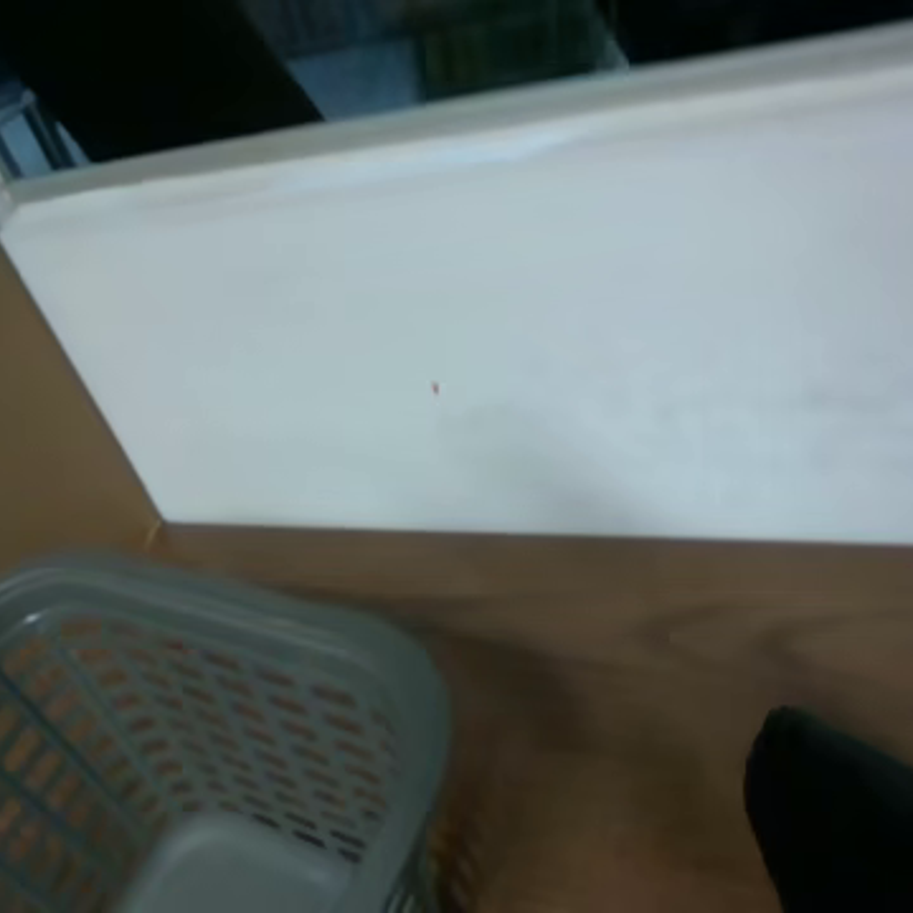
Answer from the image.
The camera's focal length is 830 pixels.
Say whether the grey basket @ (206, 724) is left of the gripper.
Yep.
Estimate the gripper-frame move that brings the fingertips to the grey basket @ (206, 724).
3.5 inches left; 11.6 inches down; 12.1 inches forward.
